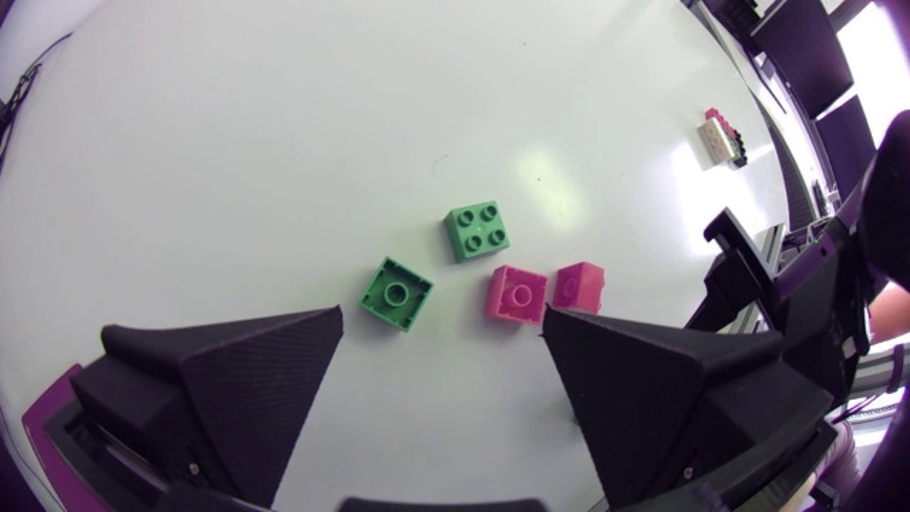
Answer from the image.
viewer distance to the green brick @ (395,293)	17.9 centimeters
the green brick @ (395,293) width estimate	3.2 centimeters
